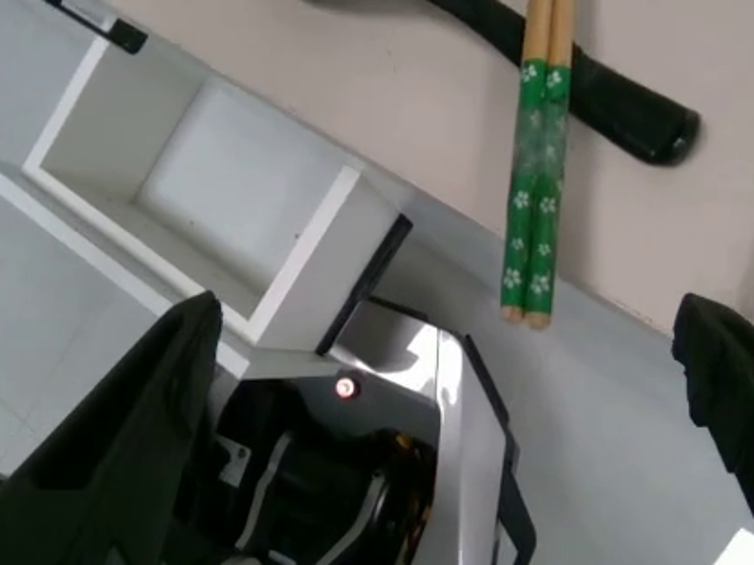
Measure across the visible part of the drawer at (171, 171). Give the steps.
Physical size ~ 34.0 cm
Opposite edges: (60, 103), (360, 287)
Apparent size = sqrt((360 - 60)**2 + (287 - 103)**2) = 352 px
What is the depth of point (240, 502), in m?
0.809
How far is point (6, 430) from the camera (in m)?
1.177
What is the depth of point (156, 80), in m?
0.648
